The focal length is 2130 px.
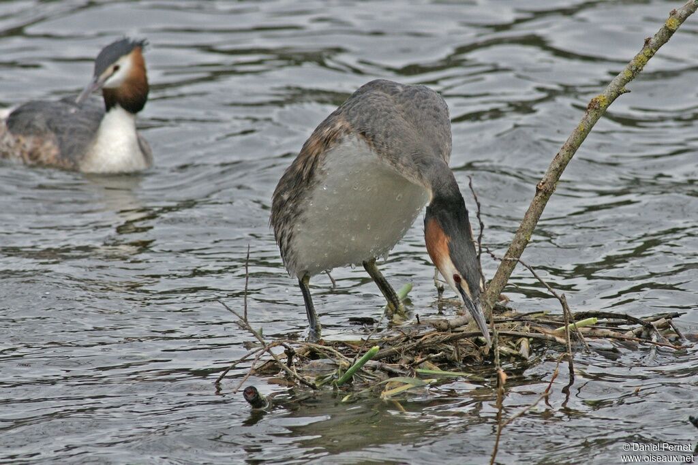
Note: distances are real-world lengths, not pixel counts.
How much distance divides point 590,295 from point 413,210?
2.45 meters

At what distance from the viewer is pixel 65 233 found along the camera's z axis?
1964 centimetres

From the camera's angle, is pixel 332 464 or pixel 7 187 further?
pixel 7 187

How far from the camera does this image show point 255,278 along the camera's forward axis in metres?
17.2

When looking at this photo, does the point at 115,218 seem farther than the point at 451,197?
Yes

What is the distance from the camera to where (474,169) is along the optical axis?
22.8 meters

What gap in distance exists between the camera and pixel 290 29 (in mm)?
32469

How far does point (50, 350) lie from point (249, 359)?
1.46 metres

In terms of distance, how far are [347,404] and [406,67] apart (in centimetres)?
1813

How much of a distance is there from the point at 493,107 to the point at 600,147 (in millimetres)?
2818

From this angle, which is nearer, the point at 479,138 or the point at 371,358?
the point at 371,358

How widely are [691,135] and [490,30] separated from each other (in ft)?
25.9

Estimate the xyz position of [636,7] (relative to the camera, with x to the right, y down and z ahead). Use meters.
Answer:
(4.44, -3.48, 32.94)

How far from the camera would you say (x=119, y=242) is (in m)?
19.1

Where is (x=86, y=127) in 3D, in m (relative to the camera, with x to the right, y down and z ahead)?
(-3.14, -1.25, 25.47)

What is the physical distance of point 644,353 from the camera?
1244 cm

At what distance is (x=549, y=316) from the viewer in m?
13.2

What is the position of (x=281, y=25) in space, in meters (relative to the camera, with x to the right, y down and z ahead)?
(-1.04, -3.18, 32.78)

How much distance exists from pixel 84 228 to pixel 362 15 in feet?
46.1

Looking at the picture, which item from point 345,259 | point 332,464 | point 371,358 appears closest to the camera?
point 332,464

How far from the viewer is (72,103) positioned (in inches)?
1040

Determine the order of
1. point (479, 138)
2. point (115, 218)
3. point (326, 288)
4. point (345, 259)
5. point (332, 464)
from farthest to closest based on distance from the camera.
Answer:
point (479, 138)
point (115, 218)
point (326, 288)
point (345, 259)
point (332, 464)

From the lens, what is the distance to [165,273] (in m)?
17.5
